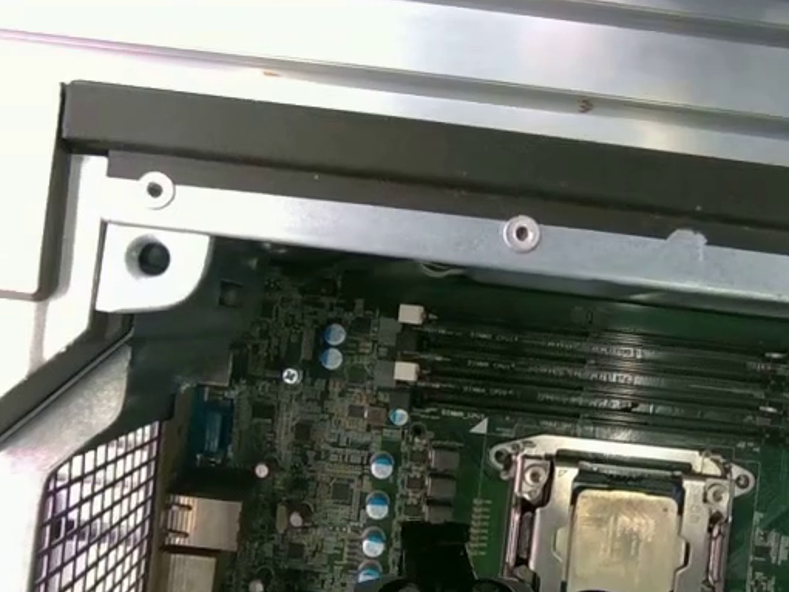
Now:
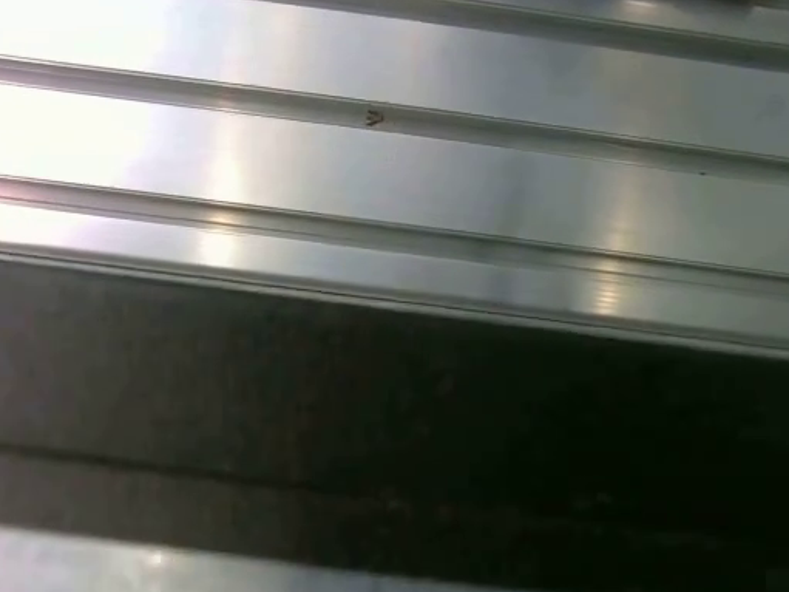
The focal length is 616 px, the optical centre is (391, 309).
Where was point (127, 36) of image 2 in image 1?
[387, 40]
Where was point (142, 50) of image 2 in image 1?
[400, 52]
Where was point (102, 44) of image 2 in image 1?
[368, 47]
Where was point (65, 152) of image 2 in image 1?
hidden
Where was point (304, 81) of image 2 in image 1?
[531, 77]
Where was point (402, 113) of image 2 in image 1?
[607, 104]
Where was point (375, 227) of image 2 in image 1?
hidden
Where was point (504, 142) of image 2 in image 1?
[689, 128]
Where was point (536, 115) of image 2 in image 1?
[716, 105]
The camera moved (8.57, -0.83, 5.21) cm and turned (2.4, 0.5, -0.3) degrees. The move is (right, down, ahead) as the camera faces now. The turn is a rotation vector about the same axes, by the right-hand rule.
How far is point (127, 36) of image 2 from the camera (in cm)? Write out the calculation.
In image 1: (387, 40)
Lens distortion: small
Corrected for the turn = (387, 40) rotated by (-2.4, -0.5, 0.3) degrees = (383, 70)
Disparity in x = 383 - 127 = 256 px
Pixels from centre = 383 - 391 = -8 px
Depth = (focal length × move right - pixels from centre × move ahead) / disparity = (616 × 8.57 - (-8) × 5.21) / 256 = (5279.12 - (-41.68)) / 256 = 5320.8 / 256 = 20.8 cm
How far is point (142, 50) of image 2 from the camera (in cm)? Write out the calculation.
In image 1: (400, 52)
Lens distortion: small
Corrected for the turn = (400, 52) rotated by (-2.4, -0.5, 0.3) degrees = (396, 82)
Disparity in x = 396 - 142 = 254 px
Pixels from centre = 396 - 391 = 5 px
Depth = (focal length × move right - pixels from centre × move ahead) / disparity = (616 × 8.57 - 5 × 5.21) / 254 = (5279.12 - 26.05) / 254 = 5253.07 / 254 = 20.7 cm
